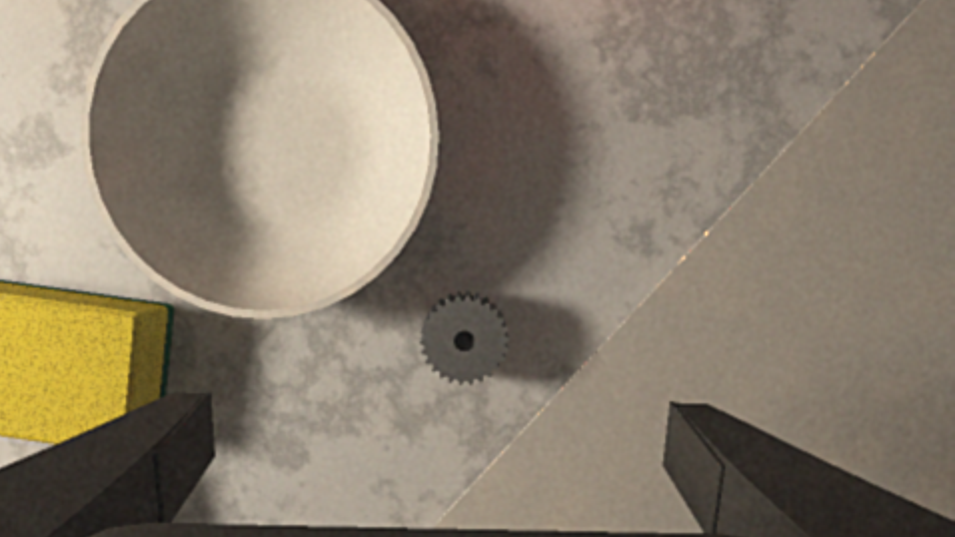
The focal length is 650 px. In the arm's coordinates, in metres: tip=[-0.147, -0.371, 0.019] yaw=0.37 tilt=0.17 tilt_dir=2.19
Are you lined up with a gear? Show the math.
Gear: pixel (464, 356)
Where the gripper would land: (452, 348)
Offset right in the picture: about 0.004 m
Offset up in the picture: about -0.003 m
Picture right, in the arm's axes = (cos(yaw), sin(yaw)) = (cos(0.37), sin(0.37)) = (0.932, 0.362)
Picture up, in the arm's axes = (-sin(yaw), cos(yaw)) = (-0.362, 0.932)
Move = offset right * picture right + offset up * picture up = 0.004 * (0.932, 0.362) + (-0.003) * (-0.362, 0.932) = (0.005, -0.001) m
New position = tip + move = (-0.147, -0.371) + (0.005, -0.001) = (-0.142, -0.372) m
Length of the move = sqrt(0.005^2 + (-0.001)^2) = 0.005 m
Lined up (within 0.02 m)? 0.005 < 0.02, so yes
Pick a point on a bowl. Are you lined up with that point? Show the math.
Bowl: pixel (258, 134)
Where the gripper would land: (452, 348)
Offset right in the picture: about -0.083 m
Offset up in the picture: about 0.084 m
Picture right, in the arm's axes = (cos(yaw), sin(yaw)) = (cos(0.37), sin(0.37)) = (0.932, 0.362)
Picture up, in the arm's axes = (-sin(yaw), cos(yaw)) = (-0.362, 0.932)
Move = offset right * picture right + offset up * picture up = -0.083 * (0.932, 0.362) + 0.084 * (-0.362, 0.932) = (-0.108, 0.048) m
New position = tip + move = (-0.147, -0.371) + (-0.108, 0.048) = (-0.255, -0.323) m
Length of the move = sqrt((-0.108)^2 + 0.048^2) = 0.118 m
Lined up (within 0.02 m)? 0.118 >= 0.02, so no
